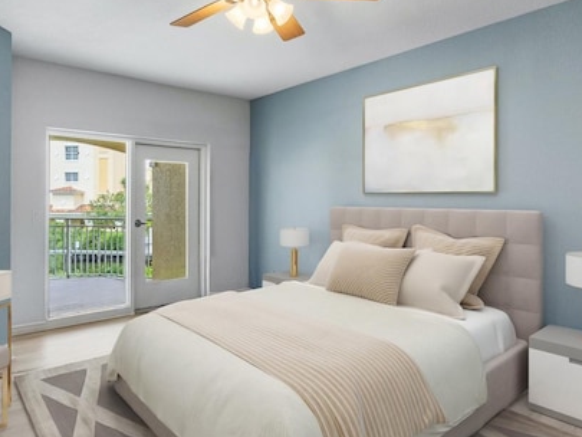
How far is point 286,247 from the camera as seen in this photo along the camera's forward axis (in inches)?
197

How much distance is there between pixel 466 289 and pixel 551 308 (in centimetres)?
66

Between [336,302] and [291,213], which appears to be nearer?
[336,302]

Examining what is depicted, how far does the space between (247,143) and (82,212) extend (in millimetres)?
2905

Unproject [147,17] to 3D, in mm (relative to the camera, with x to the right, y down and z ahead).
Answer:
(-1049, -1461, 2963)

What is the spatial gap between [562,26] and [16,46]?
4.27 metres

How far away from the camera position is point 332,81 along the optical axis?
4429mm

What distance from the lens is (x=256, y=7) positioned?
81.0 inches

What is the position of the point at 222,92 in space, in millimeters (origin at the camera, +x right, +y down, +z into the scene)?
(-860, -1561, 5125)

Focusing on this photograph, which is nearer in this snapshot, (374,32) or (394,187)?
(374,32)

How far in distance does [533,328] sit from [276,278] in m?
2.34

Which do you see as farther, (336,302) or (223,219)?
(223,219)

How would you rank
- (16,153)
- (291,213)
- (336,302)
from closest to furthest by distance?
(336,302) → (16,153) → (291,213)

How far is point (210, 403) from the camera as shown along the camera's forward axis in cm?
180

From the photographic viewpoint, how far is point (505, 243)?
3.11m

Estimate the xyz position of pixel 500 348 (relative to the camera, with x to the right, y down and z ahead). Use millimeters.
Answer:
(1310, 808, 2780)

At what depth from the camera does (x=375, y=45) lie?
3580 millimetres

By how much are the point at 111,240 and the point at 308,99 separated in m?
3.77

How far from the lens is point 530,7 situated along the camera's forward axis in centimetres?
293

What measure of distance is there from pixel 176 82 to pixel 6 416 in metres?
3.48

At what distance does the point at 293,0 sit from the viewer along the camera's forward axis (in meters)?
2.79

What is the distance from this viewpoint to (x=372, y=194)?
4098 millimetres

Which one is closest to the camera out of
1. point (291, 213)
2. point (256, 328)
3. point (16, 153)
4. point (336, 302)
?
point (256, 328)
